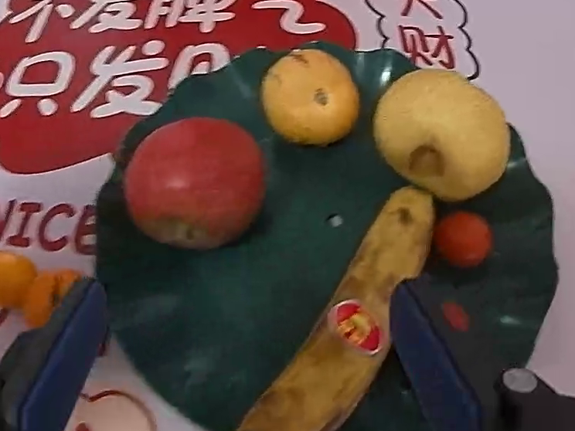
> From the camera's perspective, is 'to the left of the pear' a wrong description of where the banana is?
No
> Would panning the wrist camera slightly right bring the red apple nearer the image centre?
No
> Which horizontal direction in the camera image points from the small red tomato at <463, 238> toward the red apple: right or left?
Left
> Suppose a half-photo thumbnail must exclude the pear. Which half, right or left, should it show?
Left
